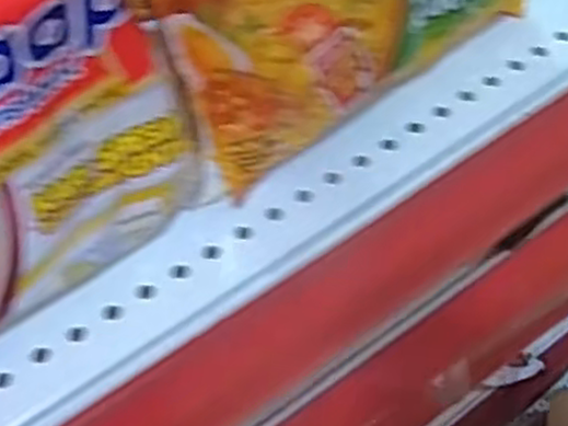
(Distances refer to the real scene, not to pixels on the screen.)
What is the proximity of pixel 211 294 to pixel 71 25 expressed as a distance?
0.320 ft

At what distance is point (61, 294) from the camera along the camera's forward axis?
264 mm

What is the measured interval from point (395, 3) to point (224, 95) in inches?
2.59

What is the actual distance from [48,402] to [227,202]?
0.277 feet

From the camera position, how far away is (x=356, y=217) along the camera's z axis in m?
0.285

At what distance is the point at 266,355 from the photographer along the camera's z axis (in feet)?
0.932

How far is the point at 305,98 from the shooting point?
0.272 m

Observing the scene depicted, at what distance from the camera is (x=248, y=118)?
0.278 metres

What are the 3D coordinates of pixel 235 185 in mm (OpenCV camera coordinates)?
(-16, -10, 285)

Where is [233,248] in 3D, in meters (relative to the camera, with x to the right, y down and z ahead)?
(-0.017, 0.011, 0.280)

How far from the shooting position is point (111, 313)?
27.1cm

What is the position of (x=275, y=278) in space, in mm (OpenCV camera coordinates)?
(-3, 21, 276)

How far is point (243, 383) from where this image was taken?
0.925 feet

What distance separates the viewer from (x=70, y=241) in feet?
0.838

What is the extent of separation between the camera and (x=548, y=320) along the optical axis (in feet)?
2.180
